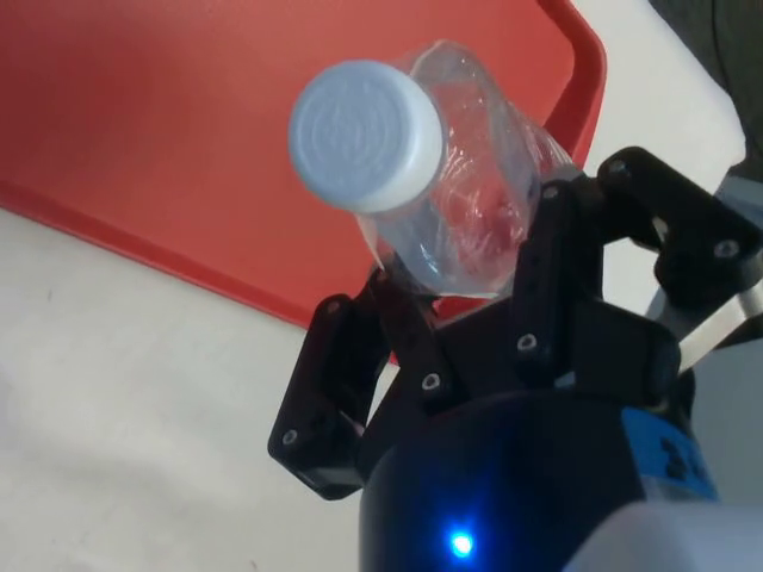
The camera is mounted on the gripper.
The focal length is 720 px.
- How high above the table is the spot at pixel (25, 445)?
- approximately 0.0 centimeters
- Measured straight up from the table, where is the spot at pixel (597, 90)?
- approximately 2.1 centimeters
